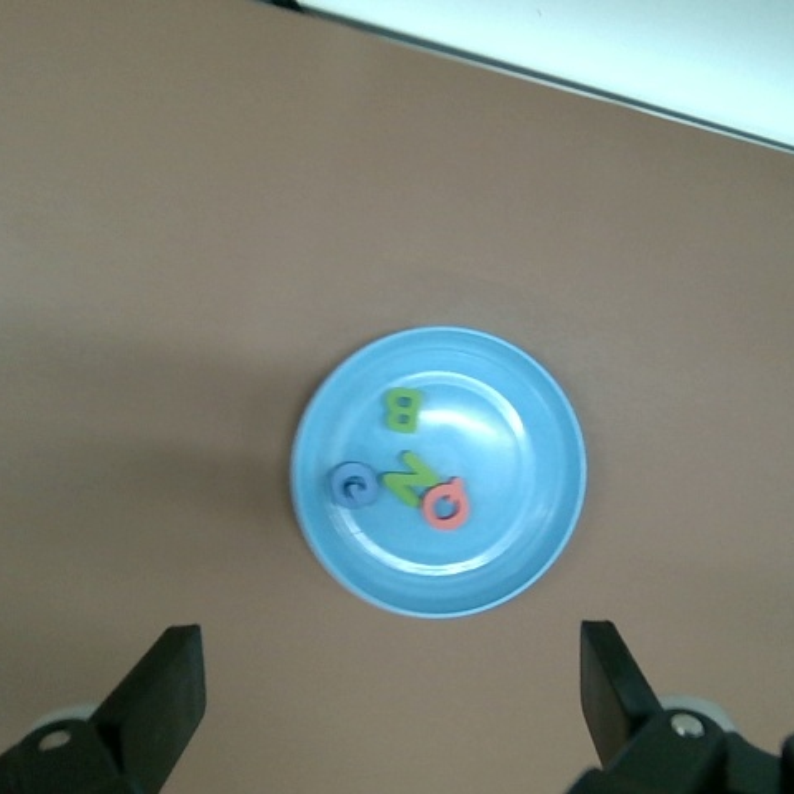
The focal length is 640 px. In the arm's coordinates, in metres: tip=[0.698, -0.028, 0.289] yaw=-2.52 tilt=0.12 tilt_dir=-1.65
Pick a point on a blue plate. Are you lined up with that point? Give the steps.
Blue plate: at (439, 467)
Where the gripper would land: (382, 477)
Error right in the image ≈ 0.039 m
Error up in the image ≈ 0.006 m
Image right, in the arm's axes = (cos(yaw), sin(yaw)) = (cos(-2.52), sin(-2.52)) = (-0.813, -0.582)
Image up, in the arm's axes = (-sin(yaw), cos(yaw)) = (0.582, -0.813)
Move = error right * image right + error up * image up = 0.039 * (-0.813, -0.582) + 0.006 * (0.582, -0.813) = (-0.028, -0.028) m
New position = tip + move = (0.698, -0.028) + (-0.028, -0.028) = (0.670, -0.056) m
Length of the move = sqrt((-0.028)^2 + (-0.028)^2) = 0.040 m
Lined up (within 0.02 m)? 0.040 >= 0.02, so no
